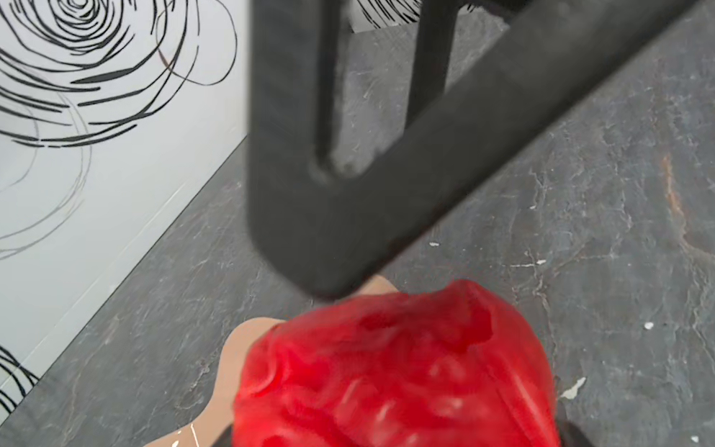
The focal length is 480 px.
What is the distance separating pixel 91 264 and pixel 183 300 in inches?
7.11

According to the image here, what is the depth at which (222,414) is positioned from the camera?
0.331 m

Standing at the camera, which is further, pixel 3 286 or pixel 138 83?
pixel 138 83

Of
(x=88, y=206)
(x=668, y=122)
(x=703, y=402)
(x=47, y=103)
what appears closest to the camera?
(x=703, y=402)

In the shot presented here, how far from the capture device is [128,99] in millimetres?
626

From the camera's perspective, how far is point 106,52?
23.68 inches

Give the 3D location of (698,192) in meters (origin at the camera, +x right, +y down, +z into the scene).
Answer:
(0.226, -0.019, 0.297)

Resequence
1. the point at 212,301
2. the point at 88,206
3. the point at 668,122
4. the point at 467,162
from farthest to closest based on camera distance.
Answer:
1. the point at 88,206
2. the point at 212,301
3. the point at 668,122
4. the point at 467,162

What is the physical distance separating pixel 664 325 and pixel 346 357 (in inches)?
9.83

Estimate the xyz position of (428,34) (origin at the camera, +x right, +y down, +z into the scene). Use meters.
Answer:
(0.022, -0.054, 0.141)

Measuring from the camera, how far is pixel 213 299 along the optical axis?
0.494m

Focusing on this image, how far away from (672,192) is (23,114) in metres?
0.636

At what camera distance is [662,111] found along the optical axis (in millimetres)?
349

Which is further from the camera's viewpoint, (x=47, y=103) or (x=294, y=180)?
(x=47, y=103)

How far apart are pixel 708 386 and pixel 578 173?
0.166 metres

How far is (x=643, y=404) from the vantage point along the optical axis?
0.813 ft

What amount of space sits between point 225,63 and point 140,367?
0.405 meters

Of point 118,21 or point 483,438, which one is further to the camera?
point 118,21

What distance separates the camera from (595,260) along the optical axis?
308mm

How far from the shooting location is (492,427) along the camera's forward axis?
0.261 ft

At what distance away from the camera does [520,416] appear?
8.2 centimetres

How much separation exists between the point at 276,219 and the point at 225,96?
0.693 m

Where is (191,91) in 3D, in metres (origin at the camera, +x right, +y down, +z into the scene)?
(-0.226, -0.174, 0.677)
